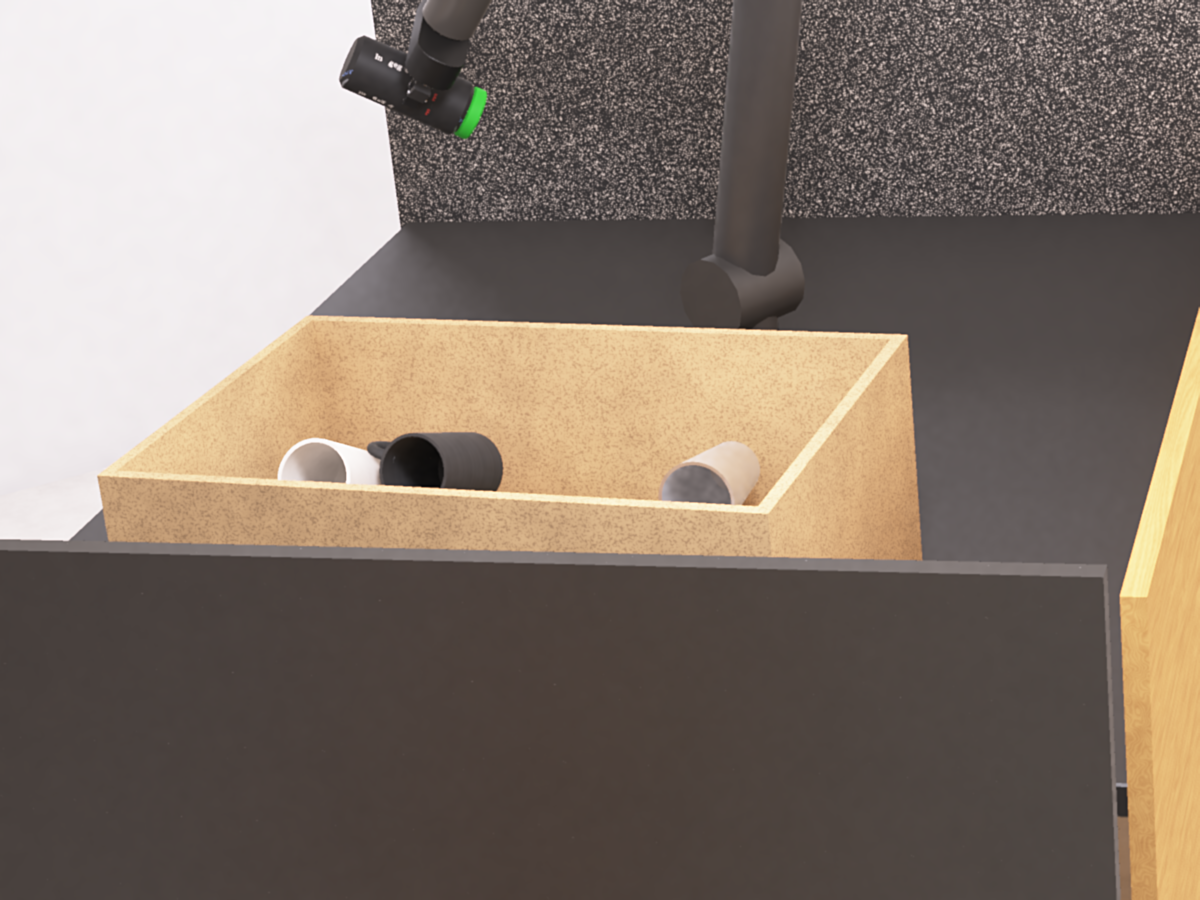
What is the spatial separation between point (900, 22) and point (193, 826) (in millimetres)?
1695

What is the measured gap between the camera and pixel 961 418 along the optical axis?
2.985 m

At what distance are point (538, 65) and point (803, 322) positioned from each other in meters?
0.602

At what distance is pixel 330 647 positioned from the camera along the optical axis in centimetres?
211.4

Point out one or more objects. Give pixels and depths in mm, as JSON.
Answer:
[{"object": "jar", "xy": [390, 88], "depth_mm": 3122}]

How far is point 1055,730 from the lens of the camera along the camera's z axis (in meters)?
1.977

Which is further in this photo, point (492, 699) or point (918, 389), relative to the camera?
point (918, 389)

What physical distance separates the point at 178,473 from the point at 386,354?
0.290 meters

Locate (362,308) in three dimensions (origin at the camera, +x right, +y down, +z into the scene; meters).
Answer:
(-0.287, -0.171, 3.514)

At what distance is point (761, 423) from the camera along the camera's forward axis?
2663mm

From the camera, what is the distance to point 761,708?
6.673 ft

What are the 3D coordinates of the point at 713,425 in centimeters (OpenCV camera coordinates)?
(10.5, -2.3, 268.2)

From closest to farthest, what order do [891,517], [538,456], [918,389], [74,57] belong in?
1. [891,517]
2. [538,456]
3. [918,389]
4. [74,57]

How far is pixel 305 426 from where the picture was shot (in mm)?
2794

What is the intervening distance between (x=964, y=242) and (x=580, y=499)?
1.317 m

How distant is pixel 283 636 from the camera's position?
6.961 feet

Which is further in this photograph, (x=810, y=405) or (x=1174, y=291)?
(x=1174, y=291)

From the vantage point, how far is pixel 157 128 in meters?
5.022
